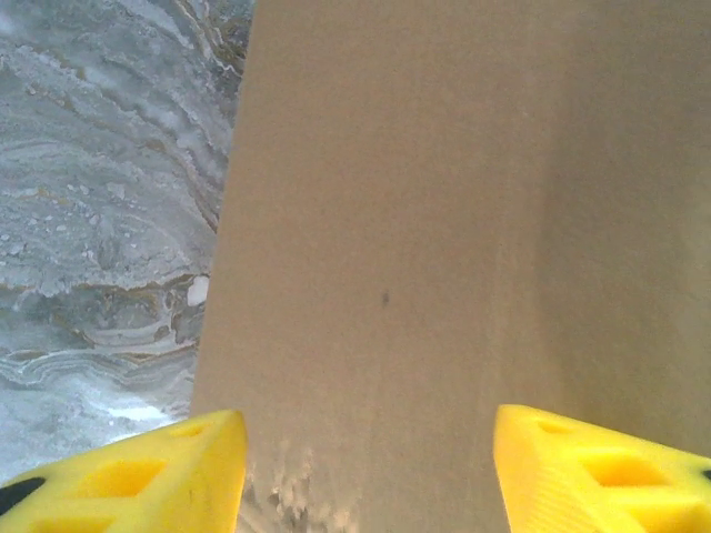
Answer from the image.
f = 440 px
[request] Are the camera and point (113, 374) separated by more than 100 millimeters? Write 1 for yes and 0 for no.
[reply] 1
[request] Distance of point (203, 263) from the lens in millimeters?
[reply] 270
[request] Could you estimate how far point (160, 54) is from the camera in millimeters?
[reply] 255
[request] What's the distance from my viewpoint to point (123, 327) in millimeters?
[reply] 249
